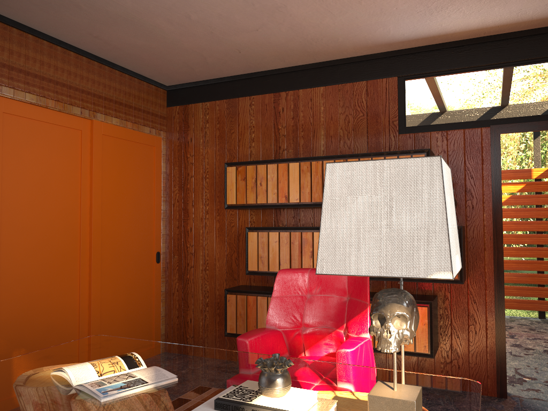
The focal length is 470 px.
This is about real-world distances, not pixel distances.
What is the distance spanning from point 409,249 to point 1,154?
294 cm

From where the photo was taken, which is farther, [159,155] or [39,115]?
[159,155]

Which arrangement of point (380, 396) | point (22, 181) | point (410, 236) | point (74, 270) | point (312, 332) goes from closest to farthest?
point (410, 236) → point (380, 396) → point (312, 332) → point (22, 181) → point (74, 270)

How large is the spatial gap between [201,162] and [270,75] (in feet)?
3.34

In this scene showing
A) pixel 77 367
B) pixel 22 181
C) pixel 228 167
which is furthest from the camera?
pixel 228 167

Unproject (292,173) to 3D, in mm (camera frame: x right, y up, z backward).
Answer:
(144, 253, -3710)

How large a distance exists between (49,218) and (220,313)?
168cm

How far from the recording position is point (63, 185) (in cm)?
356

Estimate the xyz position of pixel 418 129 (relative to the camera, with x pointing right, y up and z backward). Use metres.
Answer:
(1.11, 0.58, -3.64)

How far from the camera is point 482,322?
3.40 meters

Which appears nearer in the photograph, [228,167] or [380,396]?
[380,396]

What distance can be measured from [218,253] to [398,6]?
2525 millimetres

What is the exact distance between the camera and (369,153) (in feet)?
11.4

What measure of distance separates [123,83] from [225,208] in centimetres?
140

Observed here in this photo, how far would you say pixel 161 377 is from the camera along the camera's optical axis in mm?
1760

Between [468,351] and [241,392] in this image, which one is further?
[468,351]

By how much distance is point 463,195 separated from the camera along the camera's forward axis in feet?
11.4

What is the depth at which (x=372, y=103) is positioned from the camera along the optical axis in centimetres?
379

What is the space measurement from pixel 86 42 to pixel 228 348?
9.11 feet

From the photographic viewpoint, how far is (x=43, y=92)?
3351mm

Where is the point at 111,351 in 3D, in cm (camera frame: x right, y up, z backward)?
(-75, -68, -220)

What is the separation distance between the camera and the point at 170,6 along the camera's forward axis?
2952 mm

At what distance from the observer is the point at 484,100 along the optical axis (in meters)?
3.47
